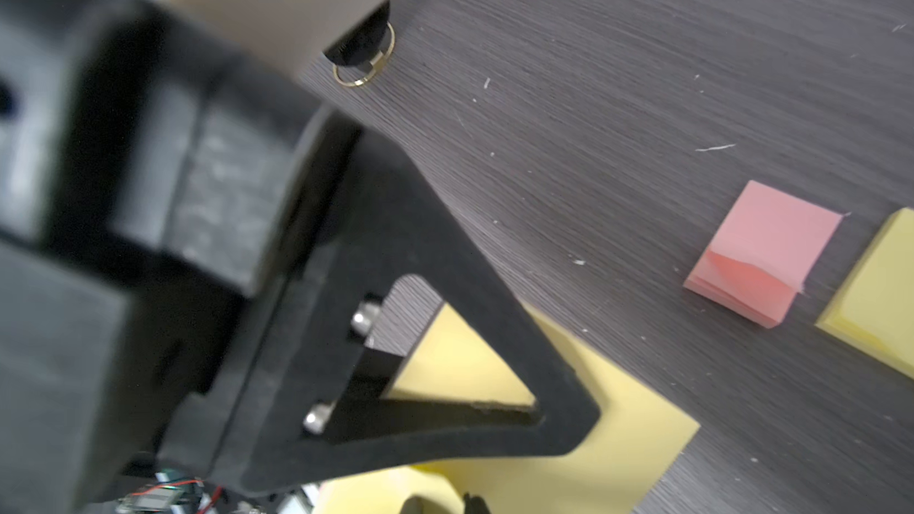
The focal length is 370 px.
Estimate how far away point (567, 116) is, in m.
0.299
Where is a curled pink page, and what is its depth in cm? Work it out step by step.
Location: (759, 258)
Endpoints: (730, 308), (793, 196)
Size in pixels = sqrt((793 - 730)^2 + (308 - 196)^2) = 129 px
Actual size: about 7.9 cm
Depth = focal length * actual size / size in pixels = 370 * 7.9 / 129 = 22.7 cm
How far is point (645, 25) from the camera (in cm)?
29.3
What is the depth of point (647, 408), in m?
0.094
